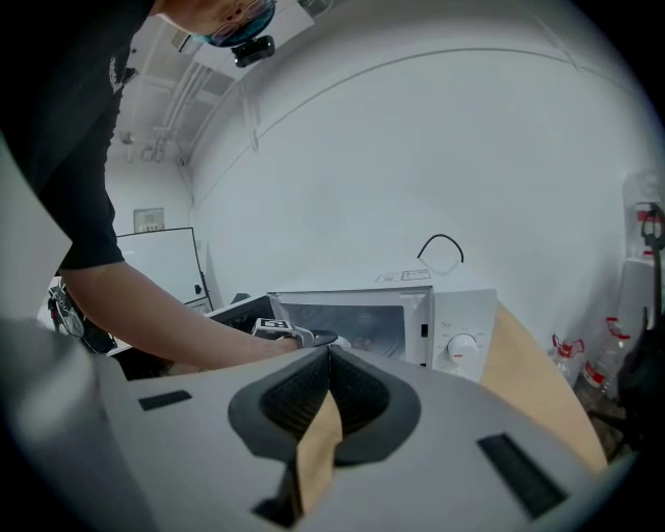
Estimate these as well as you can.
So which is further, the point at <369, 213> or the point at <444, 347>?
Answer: The farther one is the point at <369, 213>.
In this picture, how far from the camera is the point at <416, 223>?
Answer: Approximately 64.4 cm.
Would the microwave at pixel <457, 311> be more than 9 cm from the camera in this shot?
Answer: Yes
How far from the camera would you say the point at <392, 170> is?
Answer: Its depth is about 63.9 cm.
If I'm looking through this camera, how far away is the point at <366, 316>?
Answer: Looks like 52.4 cm.
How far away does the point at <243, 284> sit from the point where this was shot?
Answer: Depth: 137.3 cm.
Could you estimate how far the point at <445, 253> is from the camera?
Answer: I'd estimate 60.9 cm.
